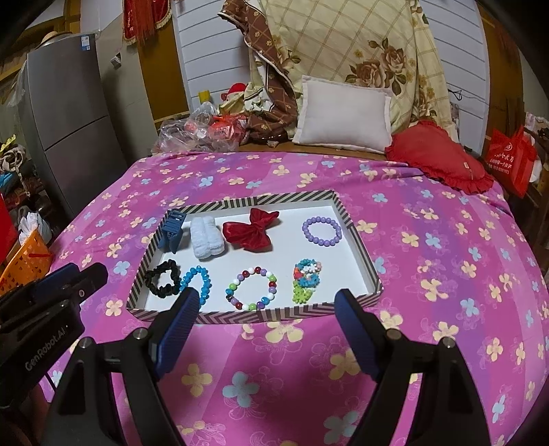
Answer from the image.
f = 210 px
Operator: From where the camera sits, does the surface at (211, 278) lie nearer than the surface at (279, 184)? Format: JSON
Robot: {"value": true}
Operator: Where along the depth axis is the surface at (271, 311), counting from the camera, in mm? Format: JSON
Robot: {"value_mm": 214}
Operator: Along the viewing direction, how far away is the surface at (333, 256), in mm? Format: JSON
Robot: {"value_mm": 302}
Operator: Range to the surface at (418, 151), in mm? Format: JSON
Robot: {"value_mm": 508}
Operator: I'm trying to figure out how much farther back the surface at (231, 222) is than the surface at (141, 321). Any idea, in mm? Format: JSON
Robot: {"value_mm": 94}
